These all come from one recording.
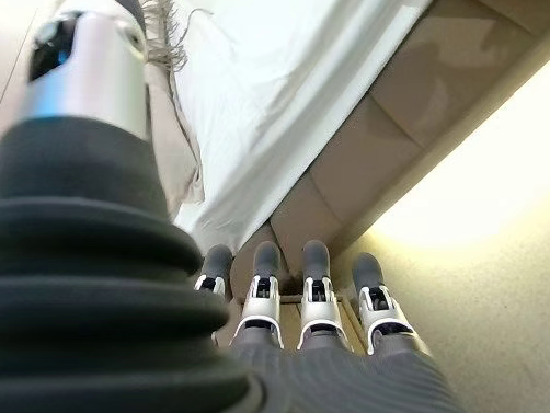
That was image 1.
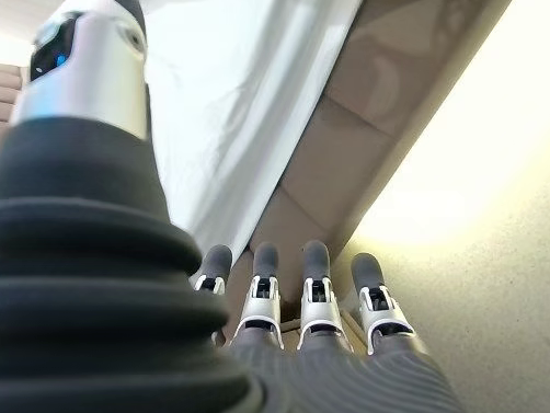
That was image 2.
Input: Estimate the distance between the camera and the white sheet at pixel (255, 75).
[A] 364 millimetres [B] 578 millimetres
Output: B
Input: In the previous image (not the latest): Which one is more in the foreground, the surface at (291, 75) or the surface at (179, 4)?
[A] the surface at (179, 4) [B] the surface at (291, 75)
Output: B
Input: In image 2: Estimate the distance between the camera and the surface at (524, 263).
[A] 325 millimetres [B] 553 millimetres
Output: B
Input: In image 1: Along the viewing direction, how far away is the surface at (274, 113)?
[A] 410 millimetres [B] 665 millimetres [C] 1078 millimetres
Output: B
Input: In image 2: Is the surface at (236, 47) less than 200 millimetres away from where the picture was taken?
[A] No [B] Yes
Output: A
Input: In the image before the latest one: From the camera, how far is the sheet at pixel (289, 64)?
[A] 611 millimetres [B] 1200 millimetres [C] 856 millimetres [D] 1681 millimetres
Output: A
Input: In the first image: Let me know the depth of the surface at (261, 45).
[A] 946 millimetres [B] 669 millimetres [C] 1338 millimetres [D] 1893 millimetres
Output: B
